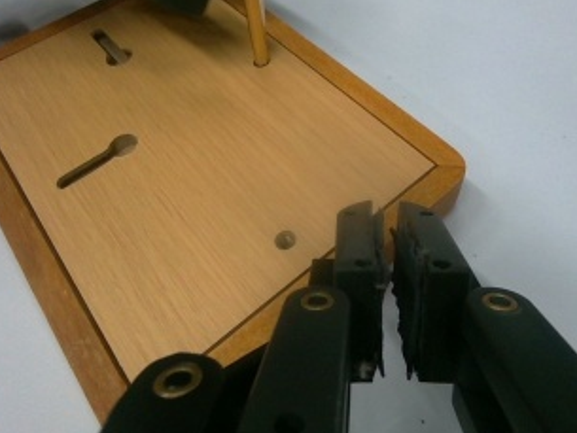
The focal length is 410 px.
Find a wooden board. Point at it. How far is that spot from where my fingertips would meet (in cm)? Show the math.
Where the fingertips would meet: at (376, 243), depth: about 11.2 cm
Wooden board: at (275, 142), depth: about 13.4 cm
Ahead = object depth - fingertip depth = 13.4 - 11.2 = 2.2 cm
Right of the fingertips: about -3.1 cm
Down from the fingertips: about -3.1 cm
Straight-line distance = sqrt(ahead^2 + right^2 + down^2) = sqrt(2.2^2 + (-3.1)^2 + (-3.1)^2) = 4.9 cm
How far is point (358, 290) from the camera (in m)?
0.074
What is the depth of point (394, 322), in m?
0.107
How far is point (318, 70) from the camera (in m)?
0.149
